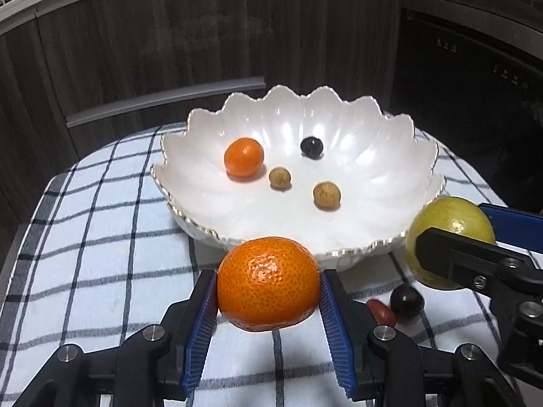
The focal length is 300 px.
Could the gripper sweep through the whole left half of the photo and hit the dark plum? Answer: no
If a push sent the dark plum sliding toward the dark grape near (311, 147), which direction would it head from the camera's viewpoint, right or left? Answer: left
